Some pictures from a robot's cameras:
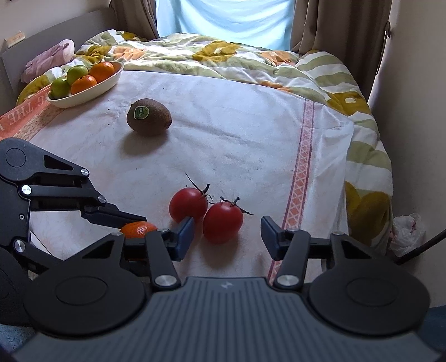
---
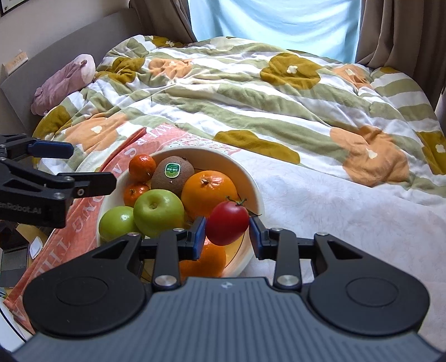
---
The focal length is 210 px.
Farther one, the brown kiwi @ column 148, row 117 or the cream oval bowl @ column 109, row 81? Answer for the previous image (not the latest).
the cream oval bowl

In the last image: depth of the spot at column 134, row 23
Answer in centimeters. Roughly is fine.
112 centimeters

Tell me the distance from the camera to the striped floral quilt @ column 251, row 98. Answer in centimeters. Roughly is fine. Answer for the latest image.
70 centimeters

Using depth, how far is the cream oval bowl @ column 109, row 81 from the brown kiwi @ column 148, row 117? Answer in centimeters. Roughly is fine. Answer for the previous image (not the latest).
21 centimeters

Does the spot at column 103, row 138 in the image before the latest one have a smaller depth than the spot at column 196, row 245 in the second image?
no

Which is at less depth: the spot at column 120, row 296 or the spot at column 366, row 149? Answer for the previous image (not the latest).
the spot at column 120, row 296

